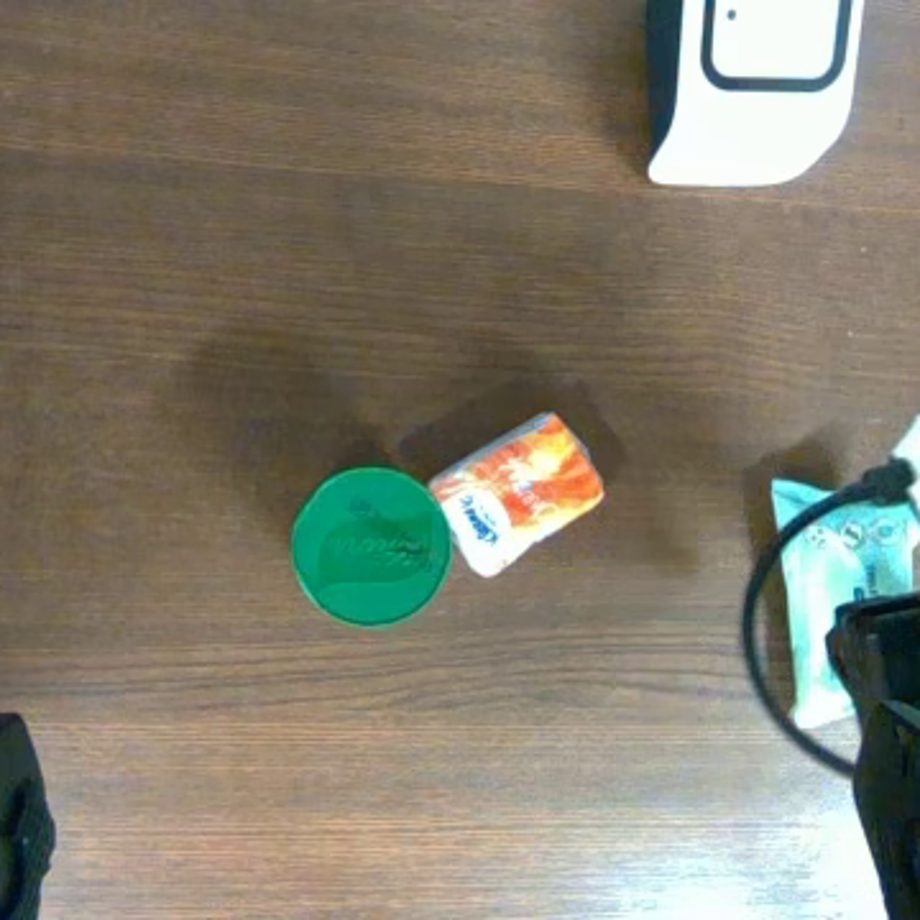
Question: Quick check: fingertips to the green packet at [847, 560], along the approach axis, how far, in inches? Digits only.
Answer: 11

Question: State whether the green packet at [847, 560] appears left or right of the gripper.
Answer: right

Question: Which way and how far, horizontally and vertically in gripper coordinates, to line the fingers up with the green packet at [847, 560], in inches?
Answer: right: 8 and down: 6

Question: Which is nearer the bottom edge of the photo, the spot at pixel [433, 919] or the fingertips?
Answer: the spot at pixel [433, 919]

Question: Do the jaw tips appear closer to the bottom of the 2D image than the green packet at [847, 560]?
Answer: yes

